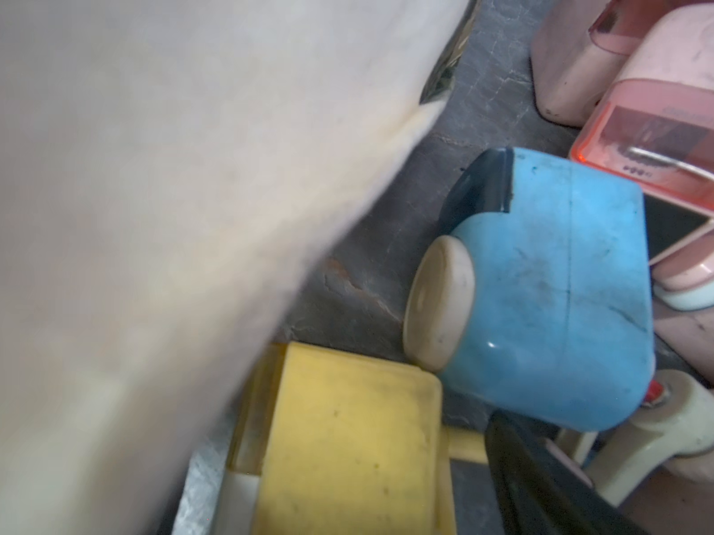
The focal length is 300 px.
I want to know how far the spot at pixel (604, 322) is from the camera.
About 94 millimetres from the camera.
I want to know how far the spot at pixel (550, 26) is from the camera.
About 191 millimetres from the camera.
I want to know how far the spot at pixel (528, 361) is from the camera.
About 94 millimetres from the camera.
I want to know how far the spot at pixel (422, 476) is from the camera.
About 83 millimetres from the camera.
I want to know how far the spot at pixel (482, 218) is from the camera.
About 104 millimetres from the camera.
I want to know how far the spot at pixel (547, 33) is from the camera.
About 193 millimetres from the camera.
